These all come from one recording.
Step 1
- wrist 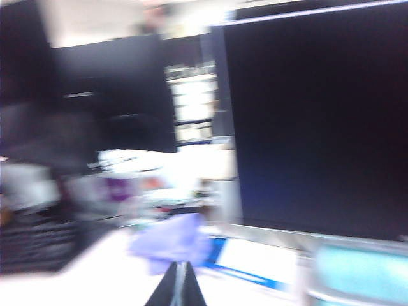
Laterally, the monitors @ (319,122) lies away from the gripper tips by 15.4cm right.
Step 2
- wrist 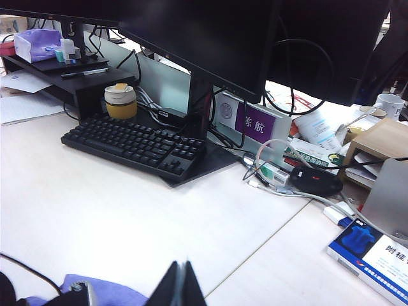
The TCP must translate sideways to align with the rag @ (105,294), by 13.5cm left.
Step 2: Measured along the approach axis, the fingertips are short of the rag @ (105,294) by 17.4cm.
